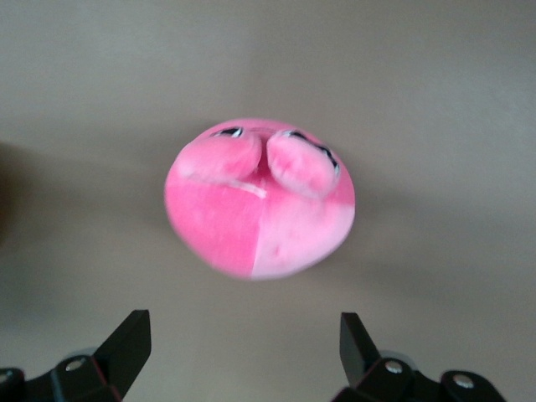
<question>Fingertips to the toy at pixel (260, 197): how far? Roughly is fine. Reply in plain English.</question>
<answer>My estimate: 10 centimetres.</answer>
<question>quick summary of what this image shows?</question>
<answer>A round pink plush toy on a plain greyish surface, with two black gripper fingers at the bottom and a blurry brown patch at the left edge.</answer>
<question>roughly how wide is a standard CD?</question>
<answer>A standard CD is about 12 cm across.</answer>
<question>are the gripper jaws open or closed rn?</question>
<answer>open</answer>
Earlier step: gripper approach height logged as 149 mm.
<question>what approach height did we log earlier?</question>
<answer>149 mm</answer>
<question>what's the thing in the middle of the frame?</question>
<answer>a round pink plush toy</answer>
